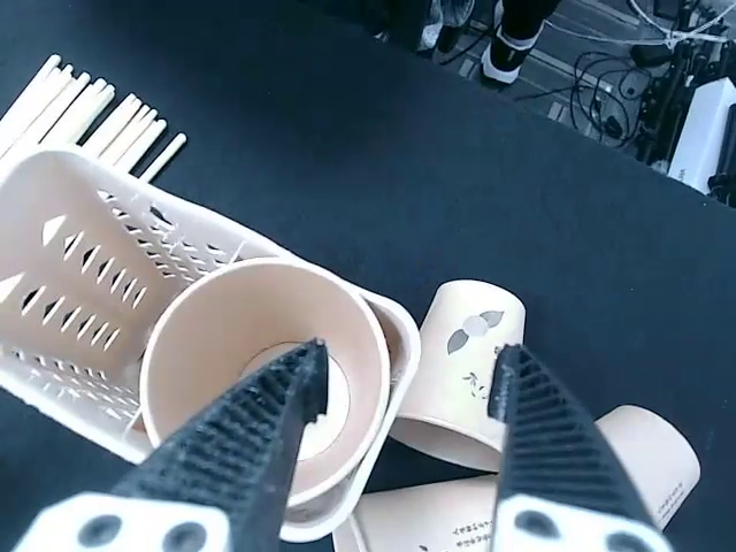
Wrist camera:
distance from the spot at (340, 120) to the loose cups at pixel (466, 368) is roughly 20 centimeters
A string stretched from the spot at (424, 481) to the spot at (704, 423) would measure 17 centimeters.
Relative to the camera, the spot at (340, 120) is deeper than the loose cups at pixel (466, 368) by 12 centimeters.
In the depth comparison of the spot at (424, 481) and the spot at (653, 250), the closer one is the spot at (424, 481).
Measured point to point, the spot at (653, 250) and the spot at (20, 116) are 43 centimeters apart.
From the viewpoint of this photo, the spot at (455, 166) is 36 centimeters away.
